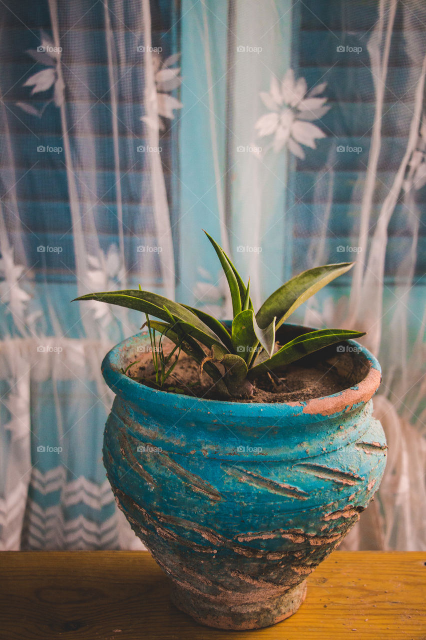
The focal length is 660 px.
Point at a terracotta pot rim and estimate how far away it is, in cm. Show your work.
Pixel: (257, 408)
Endpoints: (105, 379), (374, 393)
Apparent span = sqrt((374 - 105)**2 + (393 - 379)**2) = 269 px
True span ~ 23.3 cm
Distance = focal length * true span / apparent span = 660 * 23.3 / 269 = 57.2 cm
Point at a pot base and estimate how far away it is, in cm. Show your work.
Pixel: (240, 608)
Endpoints: (175, 605), (300, 604)
Apparent span = sqrt((300 - 175)**2 + (605 - 604)**2) = 125 px
True span ~ 12.4 cm
Distance = focal length * true span / apparent span = 660 * 12.4 / 125 = 65.5 cm
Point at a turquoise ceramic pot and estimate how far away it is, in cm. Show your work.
Pixel: (240, 488)
Endpoints: (107, 475), (371, 498)
Apparent span = sqrt((371 - 107)**2 + (498 - 475)**2) = 265 px
True span ~ 22.8 cm
Distance = focal length * true span / apparent span = 660 * 22.8 / 265 = 56.8 cm
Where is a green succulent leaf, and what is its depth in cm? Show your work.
Pixel: (151, 307)
Endpoints: (75, 298), (218, 338)
Apparent span = sqrt((218 - 75)**2 + (338 - 298)**2) = 148 px
True span ~ 13.4 cm
Distance = focal length * true span / apparent span = 660 * 13.4 / 148 = 59.8 cm
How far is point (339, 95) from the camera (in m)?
0.84
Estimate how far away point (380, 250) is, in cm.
89.1
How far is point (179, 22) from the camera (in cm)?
81.4
